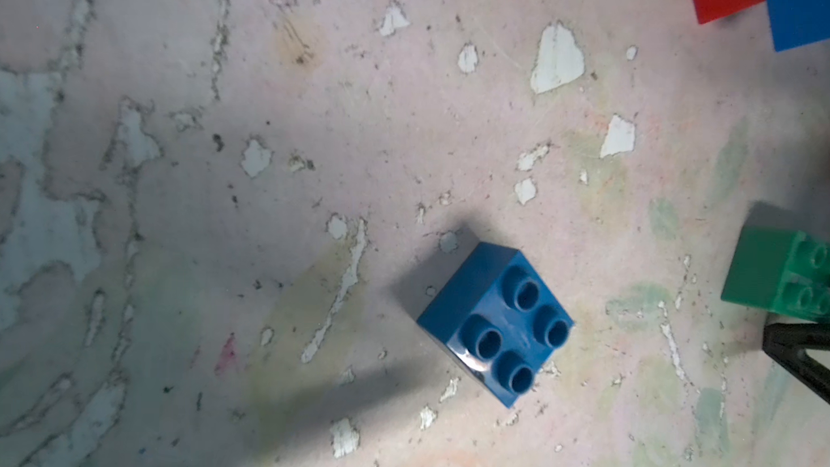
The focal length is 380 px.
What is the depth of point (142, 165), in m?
0.083
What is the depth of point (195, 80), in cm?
8.4
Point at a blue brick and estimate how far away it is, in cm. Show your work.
Pixel: (498, 318)
Opposite edges: (454, 274), (546, 360)
Span in pixels = √((546 − 454)² + (360 − 274)²) = 126 px
Physical span ≈ 3.5 cm
Distance from the camera = focal length × physical span ÷ span in pixels = 380 × 3.5 ÷ 126 = 10.6 cm
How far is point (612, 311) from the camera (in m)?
0.145
